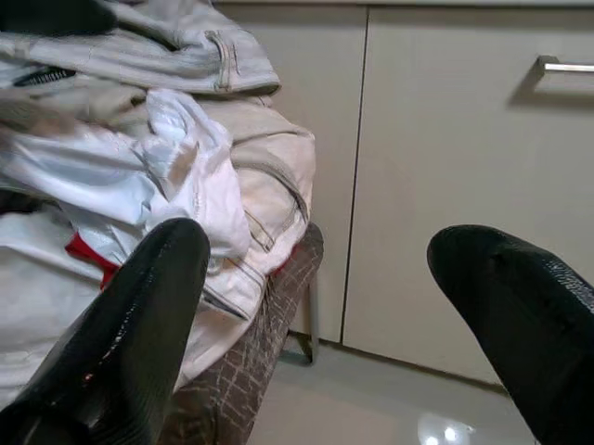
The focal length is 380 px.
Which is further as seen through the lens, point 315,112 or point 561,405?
point 315,112

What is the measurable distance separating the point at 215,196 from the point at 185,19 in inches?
8.39

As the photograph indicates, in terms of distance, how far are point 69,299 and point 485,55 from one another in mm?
472

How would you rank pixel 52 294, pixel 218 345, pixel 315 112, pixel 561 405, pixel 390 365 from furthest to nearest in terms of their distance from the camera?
pixel 390 365
pixel 315 112
pixel 218 345
pixel 52 294
pixel 561 405

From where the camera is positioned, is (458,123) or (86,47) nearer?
(86,47)

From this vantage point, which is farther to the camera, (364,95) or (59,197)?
(364,95)

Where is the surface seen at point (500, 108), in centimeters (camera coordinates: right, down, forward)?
(24.1, -12.7, 43.6)

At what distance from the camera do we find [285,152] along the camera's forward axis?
0.318 m

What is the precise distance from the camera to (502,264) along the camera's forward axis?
74mm

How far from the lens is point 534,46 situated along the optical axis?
0.390 meters

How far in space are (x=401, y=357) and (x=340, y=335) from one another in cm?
13.8

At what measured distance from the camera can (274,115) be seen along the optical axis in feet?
1.144

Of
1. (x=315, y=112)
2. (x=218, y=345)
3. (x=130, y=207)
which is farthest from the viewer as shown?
(x=315, y=112)

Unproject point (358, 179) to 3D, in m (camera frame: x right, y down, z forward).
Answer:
(0.095, -0.057, 0.555)

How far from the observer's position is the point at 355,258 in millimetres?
652

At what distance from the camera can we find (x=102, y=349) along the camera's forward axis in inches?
2.21

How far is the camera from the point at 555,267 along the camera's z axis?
6.7 cm

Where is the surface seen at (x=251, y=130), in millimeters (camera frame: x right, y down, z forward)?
(-36, -74, 317)

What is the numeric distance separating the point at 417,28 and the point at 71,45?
0.346 m

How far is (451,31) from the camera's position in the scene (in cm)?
40.6

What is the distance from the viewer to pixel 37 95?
1.021 feet

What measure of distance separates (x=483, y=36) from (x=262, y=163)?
0.951 ft

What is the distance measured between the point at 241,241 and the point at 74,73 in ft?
0.681
